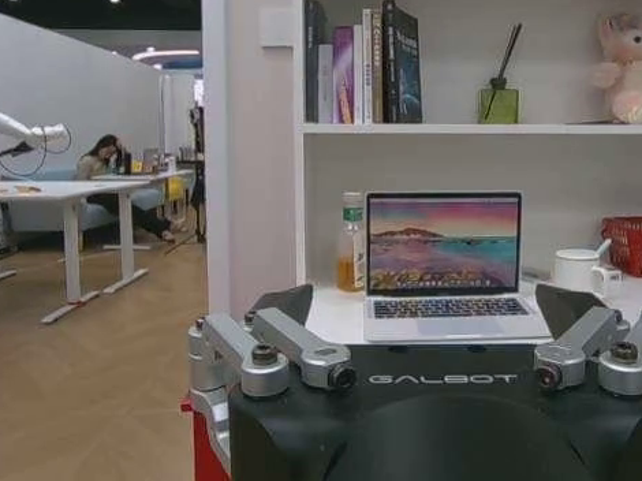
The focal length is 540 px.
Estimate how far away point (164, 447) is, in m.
1.853
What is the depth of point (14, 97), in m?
4.593
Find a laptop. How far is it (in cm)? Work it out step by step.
Location: (444, 265)
Opposite edges: (368, 267), (519, 267)
Apparent size = 519 − 368 = 151 px
Physical size ≈ 29.0 cm
Distance from the camera = focal length × physical size / apparent size = 540 × 29.0 / 151 = 103.7 cm
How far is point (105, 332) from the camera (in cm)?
293.0
